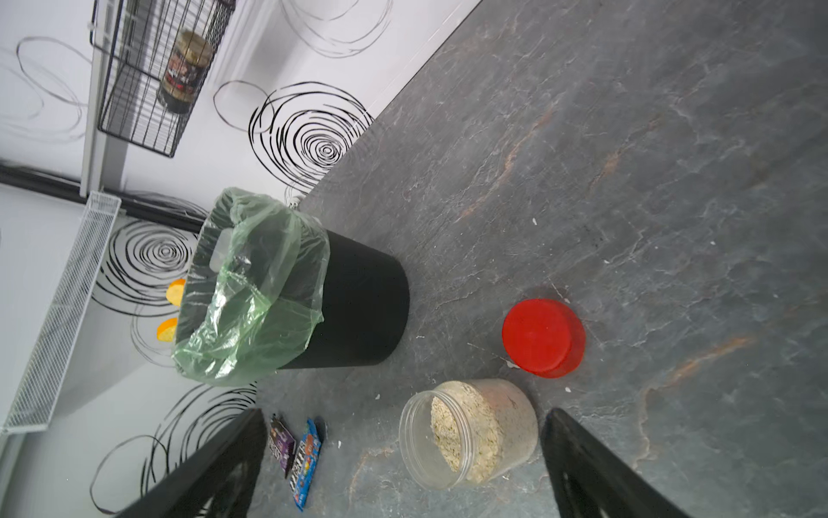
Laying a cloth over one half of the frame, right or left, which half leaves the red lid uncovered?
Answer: Left.
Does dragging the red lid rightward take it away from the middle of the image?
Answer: Yes.
